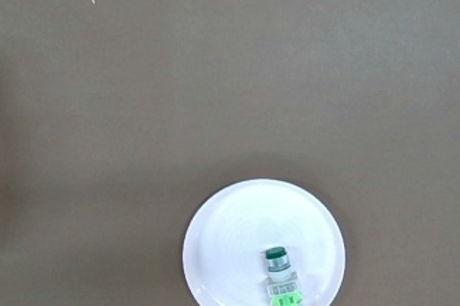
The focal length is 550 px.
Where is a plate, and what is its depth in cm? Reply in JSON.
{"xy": [252, 217], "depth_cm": 63.0}
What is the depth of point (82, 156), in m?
0.639
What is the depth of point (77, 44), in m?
0.621
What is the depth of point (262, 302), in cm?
64.3
